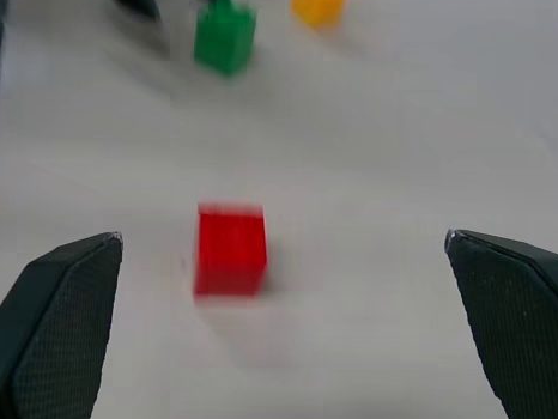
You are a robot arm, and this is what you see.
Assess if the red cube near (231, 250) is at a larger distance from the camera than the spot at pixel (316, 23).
No

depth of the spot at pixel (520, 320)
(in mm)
80 mm

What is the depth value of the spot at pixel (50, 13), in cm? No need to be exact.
32 cm

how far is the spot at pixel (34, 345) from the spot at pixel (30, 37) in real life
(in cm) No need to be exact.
31 cm

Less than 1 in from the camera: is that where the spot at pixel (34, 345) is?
No

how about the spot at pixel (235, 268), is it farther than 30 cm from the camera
No

